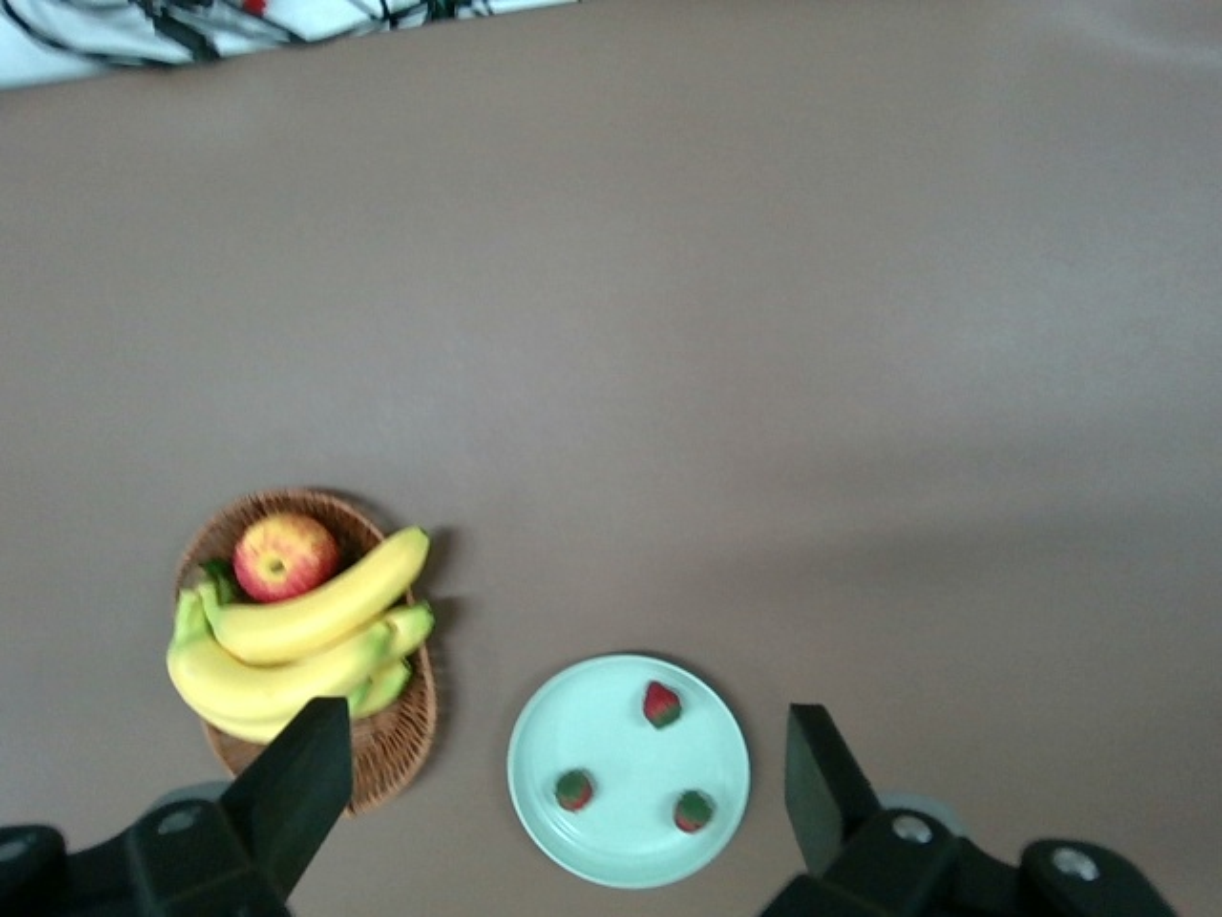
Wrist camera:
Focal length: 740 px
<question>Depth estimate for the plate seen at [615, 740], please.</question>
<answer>630 millimeters</answer>
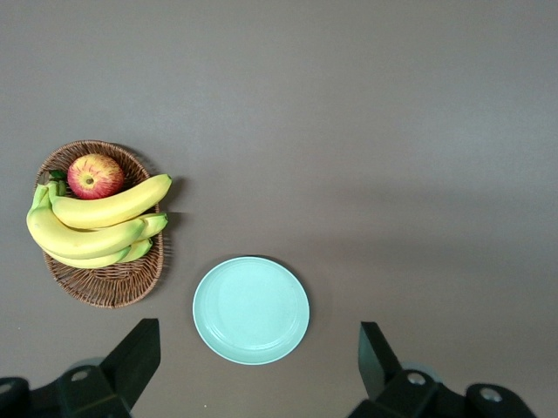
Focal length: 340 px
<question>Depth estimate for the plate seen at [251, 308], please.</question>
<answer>593 millimeters</answer>
